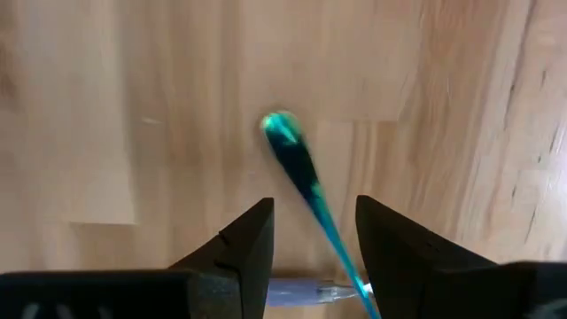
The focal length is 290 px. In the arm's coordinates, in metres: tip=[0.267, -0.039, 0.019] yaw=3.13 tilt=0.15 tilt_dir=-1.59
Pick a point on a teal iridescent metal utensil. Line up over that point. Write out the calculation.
Teal iridescent metal utensil: pixel (298, 168)
Where the gripper would land: (311, 187)
Gap right in the picture ≈ -0.006 m
Gap up in the picture ≈ 0.009 m
Picture right, in the arm's axes = (cos(yaw), sin(yaw)) = (cos(3.13), sin(3.13)) = (-1.000, 0.012)
Picture up, in the arm's axes = (-sin(yaw), cos(yaw)) = (-0.012, -1.000)
Move = gap right * picture right + gap up * picture up = -0.006 * (-1.000, 0.012) + 0.009 * (-0.012, -1.000) = (0.006, -0.009) m
New position = tip + move = (0.267, -0.039) + (0.006, -0.009) = (0.273, -0.048) m
Length of the move = sqrt(0.006^2 + (-0.009)^2) = 0.011 m
Lined up before the move (within 0.02 m)? 0.011 < 0.02, so yes
